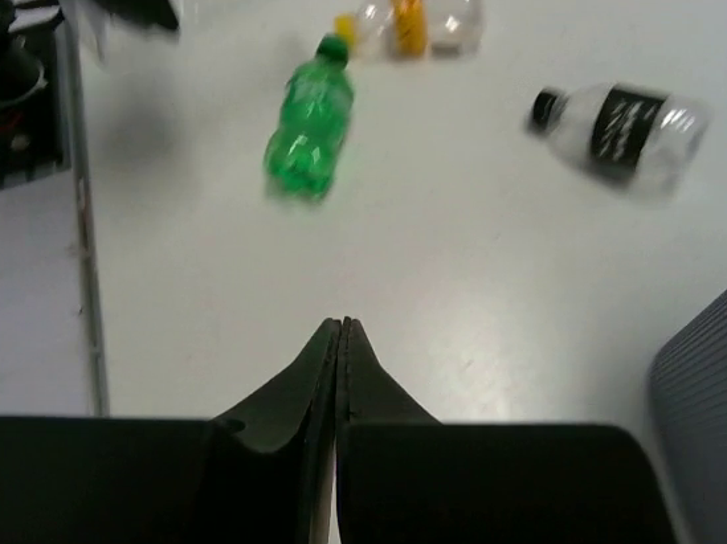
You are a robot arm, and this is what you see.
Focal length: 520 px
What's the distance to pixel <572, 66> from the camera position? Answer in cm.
Roughly 50.7 cm.
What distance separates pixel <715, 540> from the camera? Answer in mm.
Roughly 303 mm.
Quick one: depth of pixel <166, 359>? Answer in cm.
Roughly 41.7 cm.
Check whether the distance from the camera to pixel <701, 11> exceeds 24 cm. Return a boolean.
True
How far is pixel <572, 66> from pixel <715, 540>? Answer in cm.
Roughly 41.5 cm.
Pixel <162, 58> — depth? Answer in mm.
Roughly 566 mm.
